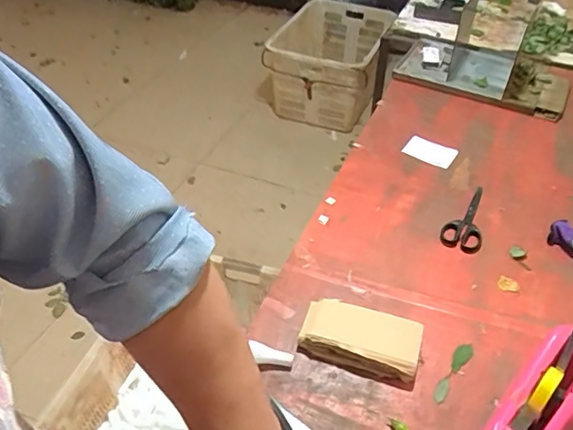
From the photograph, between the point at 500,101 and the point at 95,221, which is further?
the point at 500,101

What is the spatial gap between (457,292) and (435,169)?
30.6 cm

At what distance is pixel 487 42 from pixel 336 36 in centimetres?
141.4

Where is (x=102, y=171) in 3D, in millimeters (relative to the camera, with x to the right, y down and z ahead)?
(-110, -26, 323)

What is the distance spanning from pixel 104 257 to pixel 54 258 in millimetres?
30

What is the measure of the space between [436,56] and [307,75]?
106.3cm

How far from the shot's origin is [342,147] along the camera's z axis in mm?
2302

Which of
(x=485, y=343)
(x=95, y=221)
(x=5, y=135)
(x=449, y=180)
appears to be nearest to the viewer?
(x=5, y=135)

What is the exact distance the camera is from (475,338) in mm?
685

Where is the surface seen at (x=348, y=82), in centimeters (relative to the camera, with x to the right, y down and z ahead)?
(26.0, -54.2, 215.9)

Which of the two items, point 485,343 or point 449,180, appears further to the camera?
point 449,180

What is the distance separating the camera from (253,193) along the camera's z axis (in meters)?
2.200

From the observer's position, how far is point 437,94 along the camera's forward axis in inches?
45.21

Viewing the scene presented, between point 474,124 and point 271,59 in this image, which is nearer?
point 474,124

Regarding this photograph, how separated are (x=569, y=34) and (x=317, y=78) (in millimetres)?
1083

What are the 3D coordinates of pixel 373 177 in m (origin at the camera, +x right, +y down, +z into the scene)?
(0.158, -0.067, 0.932)

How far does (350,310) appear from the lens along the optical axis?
0.691m

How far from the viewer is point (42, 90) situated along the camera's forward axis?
31.7 centimetres

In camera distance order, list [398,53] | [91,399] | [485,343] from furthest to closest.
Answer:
[398,53] > [91,399] > [485,343]

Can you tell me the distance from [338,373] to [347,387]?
0.021 meters

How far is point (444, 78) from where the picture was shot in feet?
3.970

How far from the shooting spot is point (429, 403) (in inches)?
24.02

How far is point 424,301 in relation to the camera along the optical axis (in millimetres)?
730
